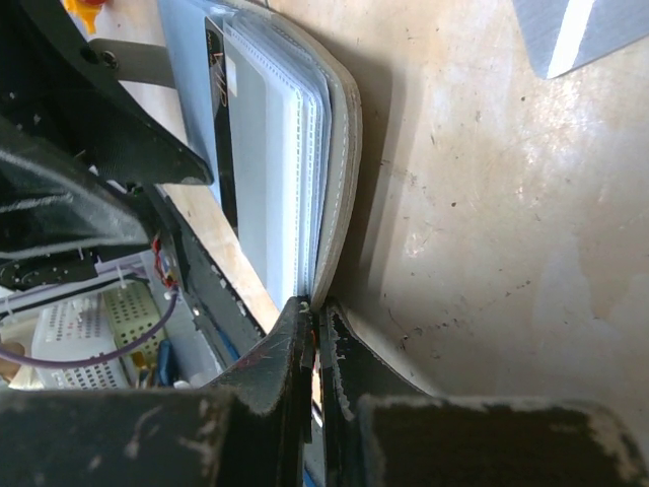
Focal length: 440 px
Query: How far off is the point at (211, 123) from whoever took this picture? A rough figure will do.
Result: Somewhere near 7 inches.
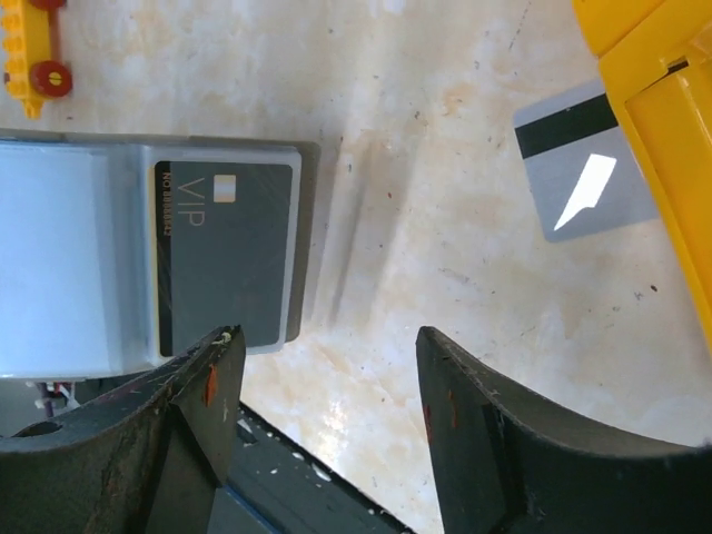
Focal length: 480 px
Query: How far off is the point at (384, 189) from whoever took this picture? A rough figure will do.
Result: Somewhere near 9 inches.
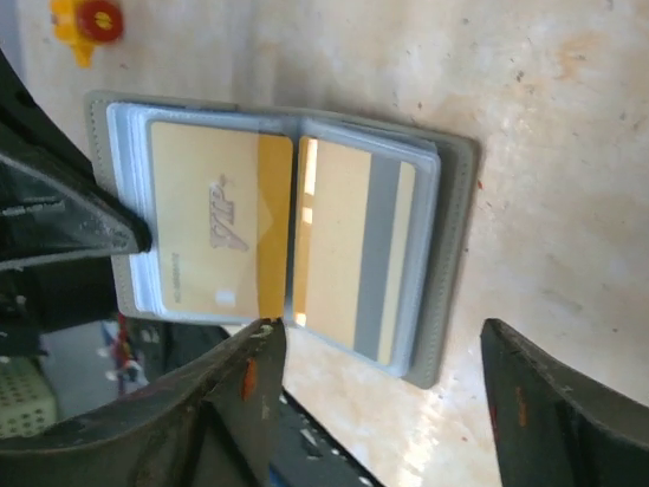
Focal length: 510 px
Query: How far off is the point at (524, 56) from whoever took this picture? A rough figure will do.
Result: Somewhere near 6 inches.
